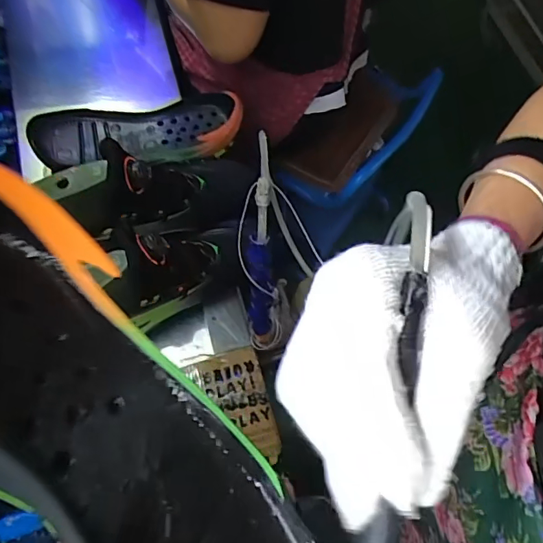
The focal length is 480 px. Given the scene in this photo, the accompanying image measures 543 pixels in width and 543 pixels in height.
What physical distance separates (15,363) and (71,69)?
1543mm

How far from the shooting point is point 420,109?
949 millimetres

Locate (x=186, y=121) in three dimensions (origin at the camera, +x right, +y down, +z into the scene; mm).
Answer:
(-119, -209, 675)

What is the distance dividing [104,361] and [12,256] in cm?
5.8

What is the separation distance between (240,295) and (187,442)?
0.372 m

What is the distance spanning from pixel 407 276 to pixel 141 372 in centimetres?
12.6

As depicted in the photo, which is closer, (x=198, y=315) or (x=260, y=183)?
(x=260, y=183)

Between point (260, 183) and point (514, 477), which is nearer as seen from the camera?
point (514, 477)

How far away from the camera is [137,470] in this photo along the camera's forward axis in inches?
8.02

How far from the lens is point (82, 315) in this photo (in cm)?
21.4

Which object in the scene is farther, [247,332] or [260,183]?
[247,332]

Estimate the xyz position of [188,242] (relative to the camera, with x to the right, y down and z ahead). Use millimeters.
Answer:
(-94, -33, 547)

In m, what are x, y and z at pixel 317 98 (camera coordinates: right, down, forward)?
(0.077, -0.291, 0.815)

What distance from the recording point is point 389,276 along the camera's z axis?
0.648 feet

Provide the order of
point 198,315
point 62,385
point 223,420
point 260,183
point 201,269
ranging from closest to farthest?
point 62,385, point 223,420, point 260,183, point 201,269, point 198,315

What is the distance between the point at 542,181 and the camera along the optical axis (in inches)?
11.43

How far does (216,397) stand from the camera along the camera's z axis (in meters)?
0.544

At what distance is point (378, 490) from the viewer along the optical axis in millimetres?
175

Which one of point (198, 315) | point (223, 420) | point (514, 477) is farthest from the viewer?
point (198, 315)

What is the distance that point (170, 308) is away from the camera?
21.12 inches

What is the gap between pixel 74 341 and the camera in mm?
208

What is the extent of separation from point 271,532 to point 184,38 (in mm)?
814

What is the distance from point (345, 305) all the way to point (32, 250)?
0.440 ft
